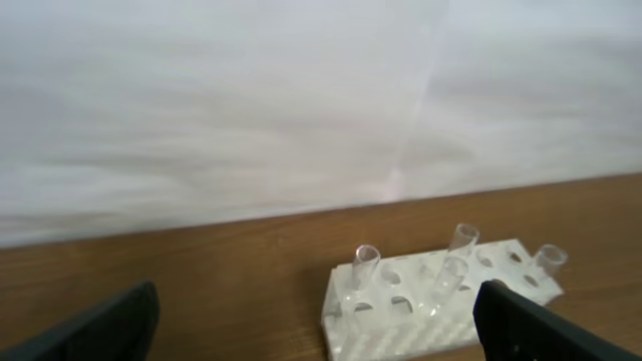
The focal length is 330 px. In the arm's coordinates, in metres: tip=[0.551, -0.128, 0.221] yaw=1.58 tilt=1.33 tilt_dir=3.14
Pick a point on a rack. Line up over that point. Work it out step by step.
Rack: pixel (441, 305)
Going straight down, the gripper lands: below the picture
Error right in the picture ~ 0.107 m
Error up in the picture ~ 0.082 m
Picture right, in the arm's axes = (cos(yaw), sin(yaw)) = (cos(1.58), sin(1.58)) = (-0.009, 1.000)
Picture up, in the arm's axes = (-sin(yaw), cos(yaw)) = (-1.000, -0.009)
Move = error right * picture right + error up * picture up = 0.107 * (-0.009, 1.000) + 0.082 * (-1.000, -0.009) = (-0.083, 0.106) m
Goal = tip + move = (0.551, -0.128) + (-0.083, 0.106) = (0.468, -0.022) m
Distance to move = sqrt((-0.083)**2 + 0.106**2) = 0.135 m
Already lined up (within 0.02 m)? 0.135 >= 0.02, so no
